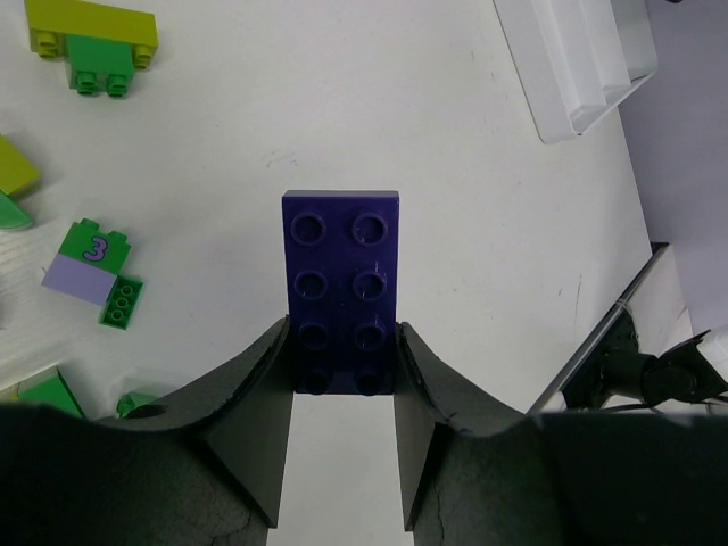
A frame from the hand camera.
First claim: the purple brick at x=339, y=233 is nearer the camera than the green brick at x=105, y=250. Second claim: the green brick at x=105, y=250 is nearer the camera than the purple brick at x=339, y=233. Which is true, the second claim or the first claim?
The first claim.

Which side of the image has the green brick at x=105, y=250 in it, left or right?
Left.

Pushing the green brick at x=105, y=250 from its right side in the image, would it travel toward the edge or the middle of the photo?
The edge.

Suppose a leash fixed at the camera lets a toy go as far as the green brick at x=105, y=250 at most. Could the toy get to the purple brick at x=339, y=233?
Yes.

